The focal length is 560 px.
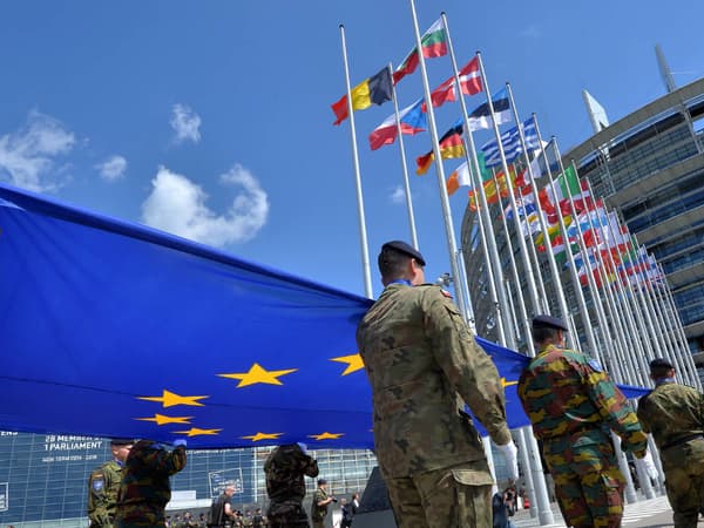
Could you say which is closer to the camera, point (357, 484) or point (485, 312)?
point (485, 312)

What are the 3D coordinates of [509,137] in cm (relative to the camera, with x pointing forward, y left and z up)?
(1681, -479, 382)

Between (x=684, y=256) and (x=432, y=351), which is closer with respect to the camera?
(x=432, y=351)

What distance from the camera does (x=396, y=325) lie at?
101 inches

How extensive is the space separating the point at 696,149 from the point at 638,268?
68.3 ft

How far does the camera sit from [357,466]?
75994 mm

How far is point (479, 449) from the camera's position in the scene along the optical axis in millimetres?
2330

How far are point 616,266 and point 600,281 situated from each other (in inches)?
148

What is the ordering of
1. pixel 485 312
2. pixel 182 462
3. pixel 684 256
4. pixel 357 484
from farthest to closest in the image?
pixel 357 484 > pixel 485 312 > pixel 684 256 > pixel 182 462

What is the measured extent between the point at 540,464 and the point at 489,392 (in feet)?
33.2

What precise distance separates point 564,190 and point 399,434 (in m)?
18.9

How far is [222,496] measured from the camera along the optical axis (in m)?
7.40

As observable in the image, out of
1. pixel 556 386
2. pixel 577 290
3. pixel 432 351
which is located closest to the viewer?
pixel 432 351

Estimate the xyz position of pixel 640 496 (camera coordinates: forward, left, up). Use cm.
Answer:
(1901, -989, -799)

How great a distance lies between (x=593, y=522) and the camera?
335 centimetres

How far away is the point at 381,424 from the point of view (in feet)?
8.22

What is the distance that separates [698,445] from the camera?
188 inches

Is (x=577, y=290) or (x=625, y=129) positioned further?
(x=625, y=129)

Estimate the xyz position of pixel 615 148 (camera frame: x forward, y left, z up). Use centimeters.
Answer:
(5041, -2397, 1051)

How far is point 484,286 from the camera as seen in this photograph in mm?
52669

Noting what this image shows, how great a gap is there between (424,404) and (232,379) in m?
2.42

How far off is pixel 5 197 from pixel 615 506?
364 cm

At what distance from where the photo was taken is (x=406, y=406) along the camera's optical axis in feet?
7.93
